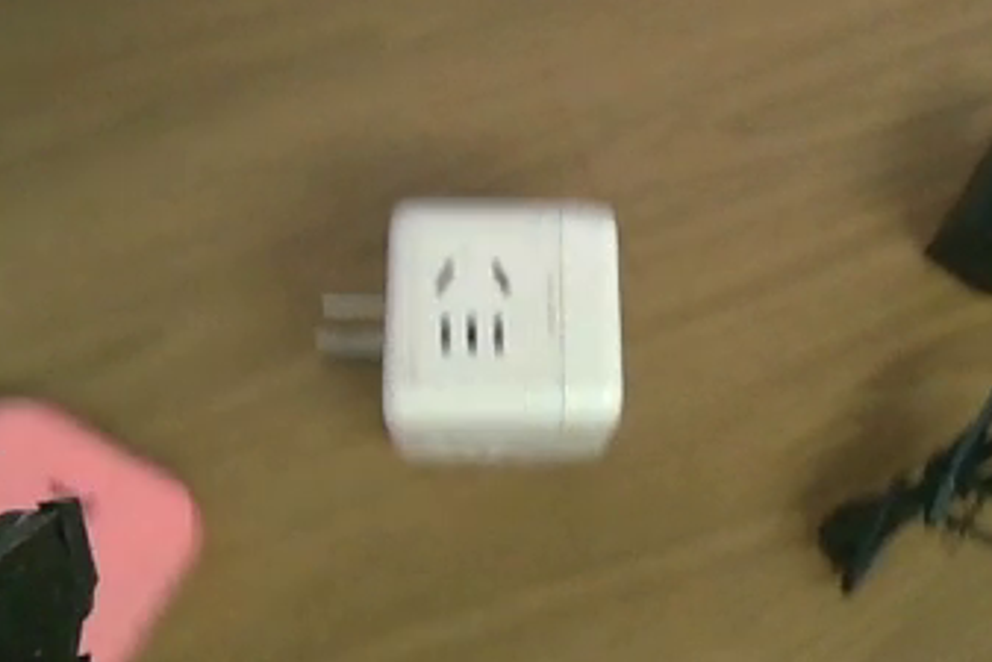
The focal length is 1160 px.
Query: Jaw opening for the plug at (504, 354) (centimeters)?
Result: about 5.7 cm
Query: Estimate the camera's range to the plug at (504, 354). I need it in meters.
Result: about 0.277 m
